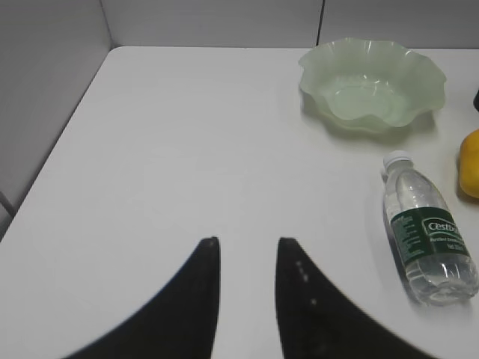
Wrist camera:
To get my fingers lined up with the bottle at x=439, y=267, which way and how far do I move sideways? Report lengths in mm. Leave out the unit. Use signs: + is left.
-174
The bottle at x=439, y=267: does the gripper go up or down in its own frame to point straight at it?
down
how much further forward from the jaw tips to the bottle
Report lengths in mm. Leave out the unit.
178
